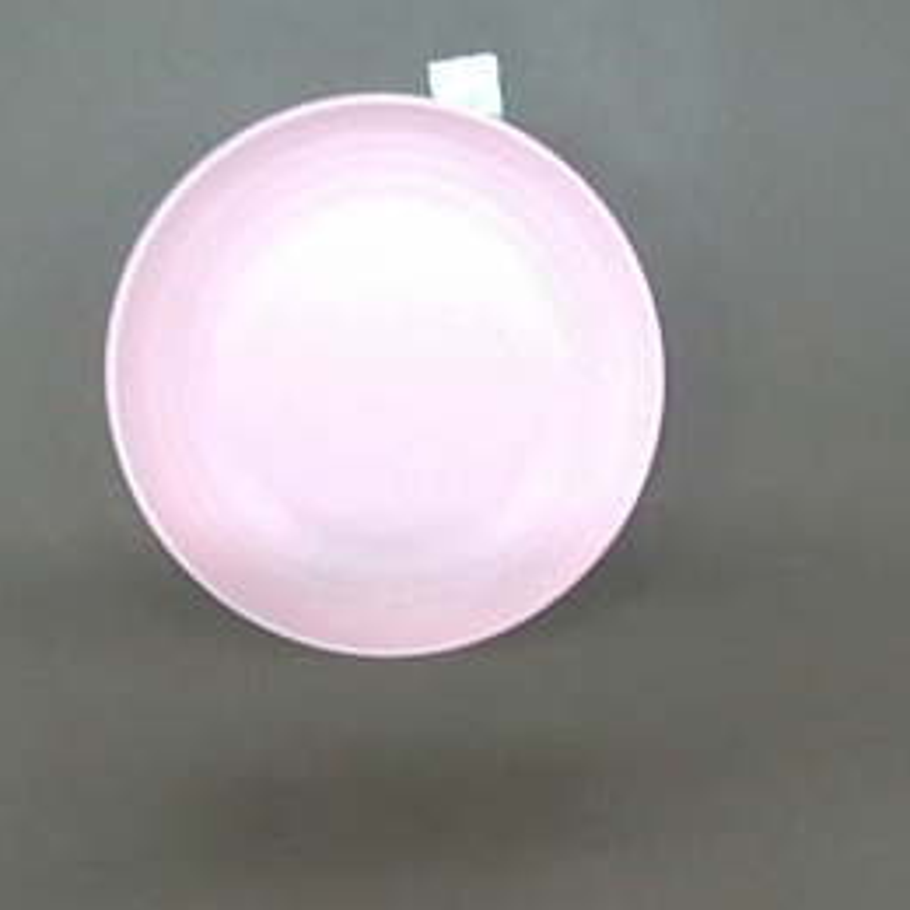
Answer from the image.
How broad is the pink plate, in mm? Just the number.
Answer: 195
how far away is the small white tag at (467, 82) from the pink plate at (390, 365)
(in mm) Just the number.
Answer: 104
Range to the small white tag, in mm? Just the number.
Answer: 483
